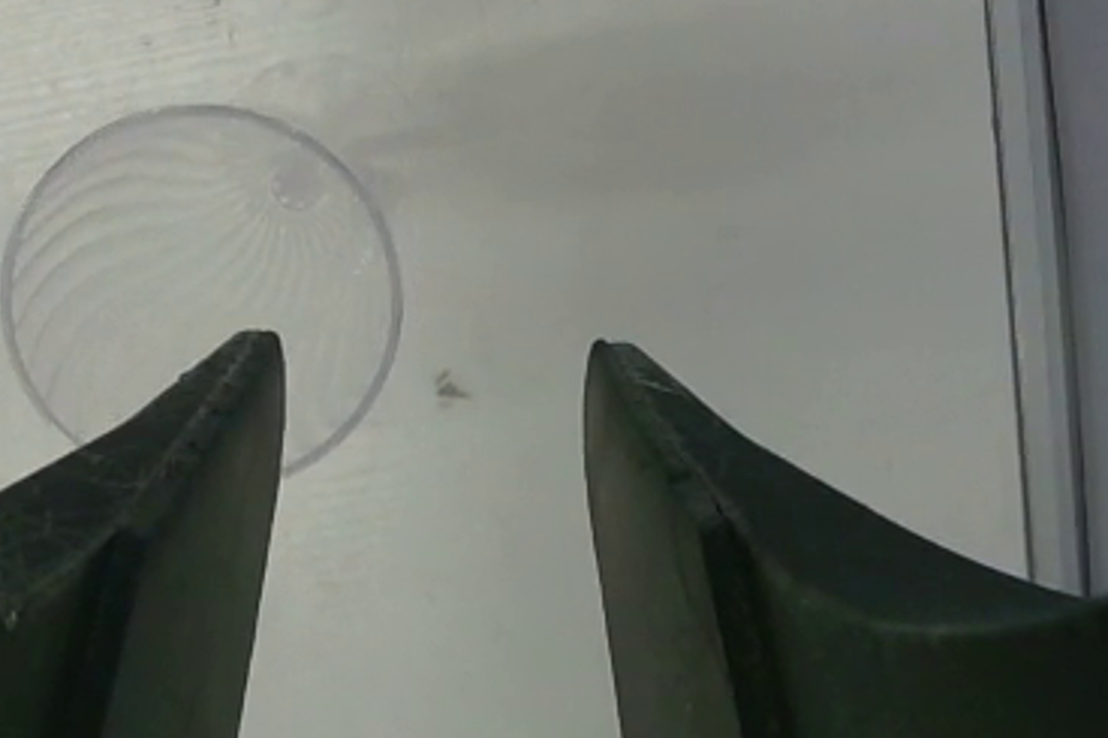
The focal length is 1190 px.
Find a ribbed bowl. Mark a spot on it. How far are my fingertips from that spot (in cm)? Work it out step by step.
Where the fingertips would meet: pixel (431, 359), depth ≈ 14.9 cm
Ribbed bowl: pixel (191, 227), depth ≈ 36.4 cm
Forward = object depth - fingertip depth = 36.4 - 14.9 = 21.5 cm
Right of the fingertips ≈ -7.8 cm
Down from the fingertips ≈ -1.3 cm
Distance = √(forward² + right² + down²) = √(21.5² + (-7.8)² + (-1.3)²) = 22.9 cm
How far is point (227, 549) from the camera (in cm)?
11.0
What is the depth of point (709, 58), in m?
0.363
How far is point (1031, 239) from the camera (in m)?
0.382
